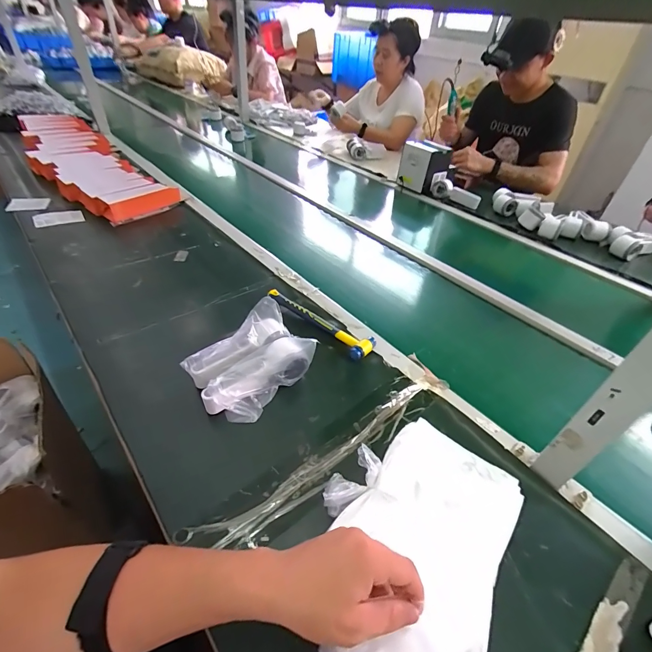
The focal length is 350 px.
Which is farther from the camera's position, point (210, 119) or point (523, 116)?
point (210, 119)

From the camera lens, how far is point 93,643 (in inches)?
10.18

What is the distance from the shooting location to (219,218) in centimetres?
102.1

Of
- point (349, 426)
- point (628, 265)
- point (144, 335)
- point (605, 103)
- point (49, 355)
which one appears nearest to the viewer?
point (349, 426)

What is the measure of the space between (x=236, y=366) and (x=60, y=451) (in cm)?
63.3

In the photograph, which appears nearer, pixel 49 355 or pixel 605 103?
pixel 49 355

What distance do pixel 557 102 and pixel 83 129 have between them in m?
1.80

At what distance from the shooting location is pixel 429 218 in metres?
1.32

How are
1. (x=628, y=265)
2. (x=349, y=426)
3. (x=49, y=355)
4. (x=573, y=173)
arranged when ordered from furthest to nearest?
1. (x=573, y=173)
2. (x=49, y=355)
3. (x=628, y=265)
4. (x=349, y=426)

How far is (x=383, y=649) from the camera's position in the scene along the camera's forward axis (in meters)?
0.29

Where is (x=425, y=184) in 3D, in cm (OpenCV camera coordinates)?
(35.3, -50.0, 124.6)

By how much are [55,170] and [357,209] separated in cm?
160.5

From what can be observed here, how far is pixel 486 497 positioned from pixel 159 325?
59.2 cm

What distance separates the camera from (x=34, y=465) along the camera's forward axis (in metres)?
0.66

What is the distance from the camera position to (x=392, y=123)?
1717 millimetres

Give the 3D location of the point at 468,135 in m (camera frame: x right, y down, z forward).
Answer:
(0.628, -0.840, 1.556)

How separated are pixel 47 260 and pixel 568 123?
167.9 cm

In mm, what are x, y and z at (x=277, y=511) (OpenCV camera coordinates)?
(-58, 222, 422)

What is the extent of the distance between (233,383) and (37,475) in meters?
0.48

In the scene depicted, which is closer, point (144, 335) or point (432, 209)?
point (144, 335)

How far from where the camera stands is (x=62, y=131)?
4.598 feet

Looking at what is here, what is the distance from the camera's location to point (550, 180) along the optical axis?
1.31 m

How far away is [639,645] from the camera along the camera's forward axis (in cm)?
35.4
